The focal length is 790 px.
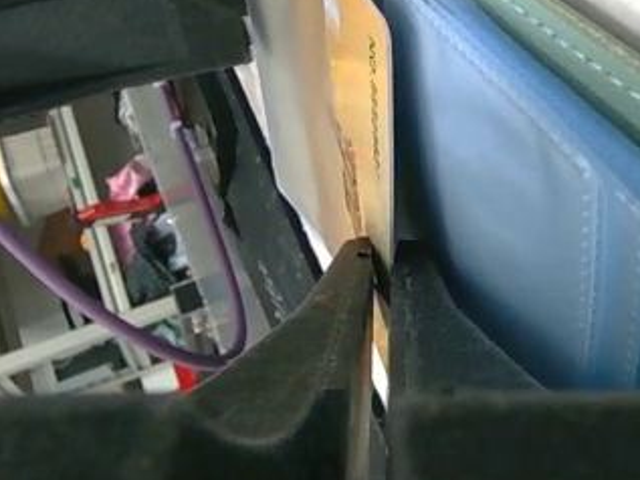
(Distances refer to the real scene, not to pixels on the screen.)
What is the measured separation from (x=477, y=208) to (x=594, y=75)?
3.1cm

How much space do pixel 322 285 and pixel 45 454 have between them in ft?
0.282

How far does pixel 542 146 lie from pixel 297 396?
1.48 inches

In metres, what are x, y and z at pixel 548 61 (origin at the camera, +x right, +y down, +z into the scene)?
(0.027, -0.021, 0.089)

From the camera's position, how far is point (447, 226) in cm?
12.1

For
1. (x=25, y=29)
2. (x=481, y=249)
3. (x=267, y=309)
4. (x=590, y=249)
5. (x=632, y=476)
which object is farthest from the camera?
(x=267, y=309)

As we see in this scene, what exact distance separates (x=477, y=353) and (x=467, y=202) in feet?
0.090

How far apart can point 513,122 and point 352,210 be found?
6.7cm

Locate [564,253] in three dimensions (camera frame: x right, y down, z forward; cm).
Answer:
(2.8, 0.2, 9.0)

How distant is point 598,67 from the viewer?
0.267ft

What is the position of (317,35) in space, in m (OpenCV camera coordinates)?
(0.000, -0.037, 0.141)

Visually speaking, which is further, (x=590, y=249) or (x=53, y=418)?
(x=590, y=249)

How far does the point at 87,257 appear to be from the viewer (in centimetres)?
238.3

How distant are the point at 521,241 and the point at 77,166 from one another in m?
2.352

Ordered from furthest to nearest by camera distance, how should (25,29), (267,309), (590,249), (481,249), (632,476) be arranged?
(267,309)
(25,29)
(481,249)
(590,249)
(632,476)

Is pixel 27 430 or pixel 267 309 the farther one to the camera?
pixel 267 309

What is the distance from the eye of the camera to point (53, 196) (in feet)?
7.823

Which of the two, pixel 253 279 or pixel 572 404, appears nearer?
pixel 572 404

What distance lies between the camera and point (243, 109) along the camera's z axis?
327mm

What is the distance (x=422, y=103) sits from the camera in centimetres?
11.4

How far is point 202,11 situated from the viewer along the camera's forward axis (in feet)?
0.538

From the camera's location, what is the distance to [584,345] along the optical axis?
9.3cm

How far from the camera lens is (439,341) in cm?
9.5
